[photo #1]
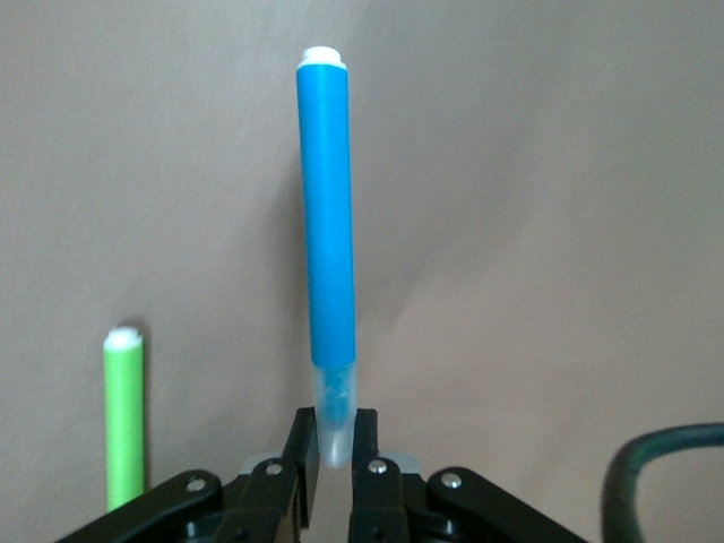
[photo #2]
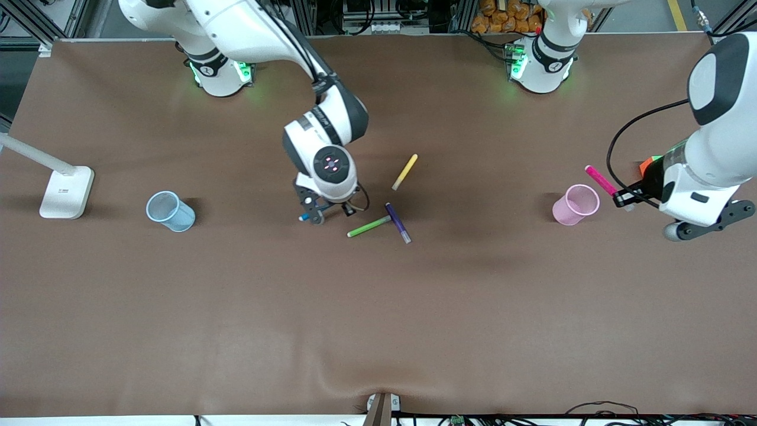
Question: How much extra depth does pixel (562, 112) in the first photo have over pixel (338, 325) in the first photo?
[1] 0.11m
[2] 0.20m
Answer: 1

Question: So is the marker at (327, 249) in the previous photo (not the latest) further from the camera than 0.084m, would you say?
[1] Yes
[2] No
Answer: 1

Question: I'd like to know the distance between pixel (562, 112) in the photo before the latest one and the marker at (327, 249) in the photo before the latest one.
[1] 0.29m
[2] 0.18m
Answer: 2

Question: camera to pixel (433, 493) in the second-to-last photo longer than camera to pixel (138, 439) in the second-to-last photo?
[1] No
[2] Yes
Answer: 1

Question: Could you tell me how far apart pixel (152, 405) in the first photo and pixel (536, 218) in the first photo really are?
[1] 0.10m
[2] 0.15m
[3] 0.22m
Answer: 3

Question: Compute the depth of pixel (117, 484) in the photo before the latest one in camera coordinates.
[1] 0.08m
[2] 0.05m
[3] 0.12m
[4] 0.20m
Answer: 4

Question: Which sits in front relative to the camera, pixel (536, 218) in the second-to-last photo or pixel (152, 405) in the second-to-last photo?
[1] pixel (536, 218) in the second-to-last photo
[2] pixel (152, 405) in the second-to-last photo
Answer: 2

